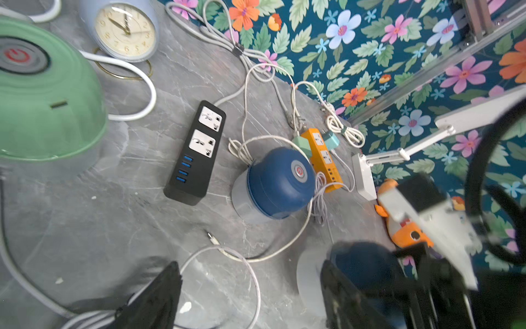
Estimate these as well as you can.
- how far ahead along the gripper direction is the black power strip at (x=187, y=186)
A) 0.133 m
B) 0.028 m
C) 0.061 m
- A
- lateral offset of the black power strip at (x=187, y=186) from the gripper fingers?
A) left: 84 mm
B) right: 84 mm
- A
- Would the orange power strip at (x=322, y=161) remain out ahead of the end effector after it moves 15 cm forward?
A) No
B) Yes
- B
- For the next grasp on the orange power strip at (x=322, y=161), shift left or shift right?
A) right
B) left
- A
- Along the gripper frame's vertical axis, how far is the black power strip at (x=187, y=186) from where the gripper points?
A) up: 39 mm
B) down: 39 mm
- B
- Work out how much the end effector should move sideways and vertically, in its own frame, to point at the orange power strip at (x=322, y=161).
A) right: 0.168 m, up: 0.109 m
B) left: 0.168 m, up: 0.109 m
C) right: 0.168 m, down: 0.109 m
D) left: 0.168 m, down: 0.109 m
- C
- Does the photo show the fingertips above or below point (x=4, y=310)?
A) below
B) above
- B
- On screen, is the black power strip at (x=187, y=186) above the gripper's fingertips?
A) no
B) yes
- B
